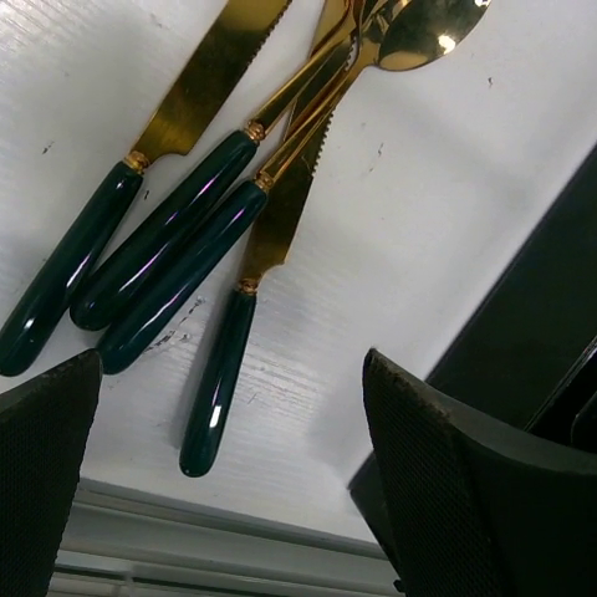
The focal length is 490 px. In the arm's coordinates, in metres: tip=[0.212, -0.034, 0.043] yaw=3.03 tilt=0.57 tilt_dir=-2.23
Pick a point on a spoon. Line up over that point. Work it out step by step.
Spoon: pixel (435, 31)
Going straight down, the gripper lands at: (201, 310)
Offset right in the image ≈ 0.082 m
Offset up in the image ≈ 0.094 m
Image right, in the arm's axes = (cos(yaw), sin(yaw)) = (cos(3.03), sin(3.03)) = (-0.994, 0.111)
Image up, in the arm's axes = (-sin(yaw), cos(yaw)) = (-0.111, -0.994)
Move = offset right · image right + offset up · image up = 0.082 · (-0.994, 0.111) + 0.094 · (-0.111, -0.994) = (-0.092, -0.084) m
New position = tip + move = (0.212, -0.034) + (-0.092, -0.084) = (0.120, -0.118) m
Length of the move = √((-0.092)² + (-0.084)²) = 0.125 m
Lined up before the move (within 0.02 m)? 0.125 ≥ 0.02, so no
